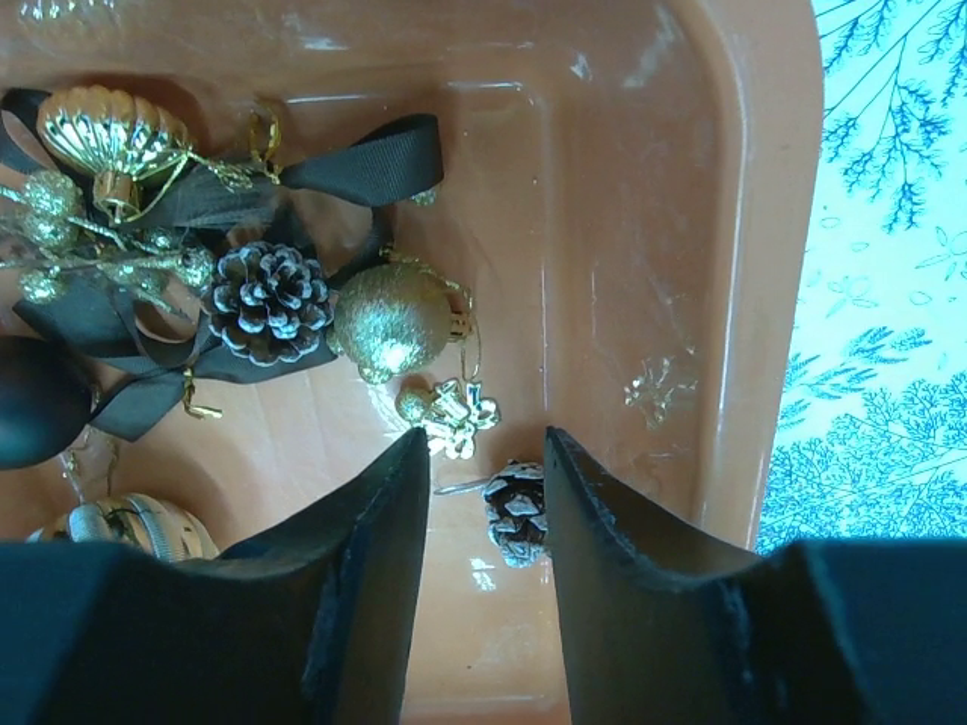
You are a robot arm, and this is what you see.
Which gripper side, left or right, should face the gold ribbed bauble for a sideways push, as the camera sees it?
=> left
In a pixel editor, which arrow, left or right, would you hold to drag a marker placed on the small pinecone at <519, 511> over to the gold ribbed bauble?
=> left
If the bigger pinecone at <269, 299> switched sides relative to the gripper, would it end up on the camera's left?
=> no
